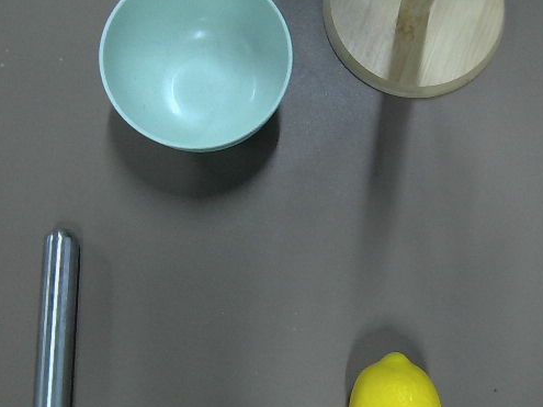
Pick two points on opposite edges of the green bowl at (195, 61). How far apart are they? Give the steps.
Real span ≈ 13.1 cm
Edges: (100, 70), (291, 70)
Span in pixels = 291 − 100 = 191 px
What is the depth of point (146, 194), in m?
0.40
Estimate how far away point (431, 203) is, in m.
0.41
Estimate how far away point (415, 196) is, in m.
0.41
